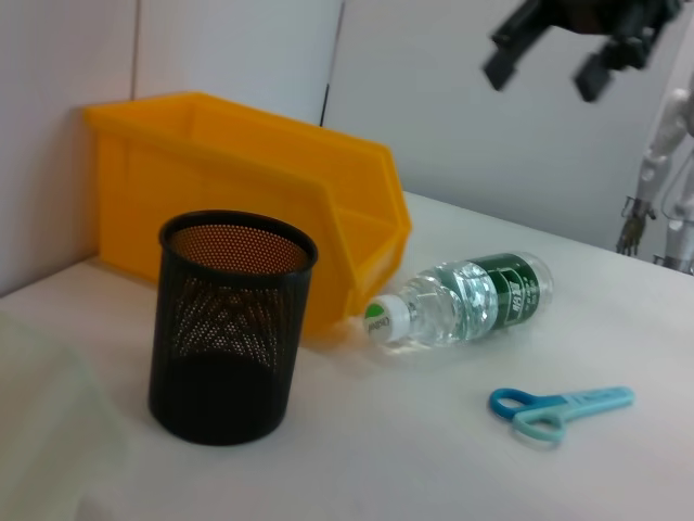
To push the scissors off the farther of the photo's left and right edges, which side of it do I poke, left or right? right
If air were blown at the scissors from the outside inward toward the photo's middle, which way would the scissors be pushed, right or left? left
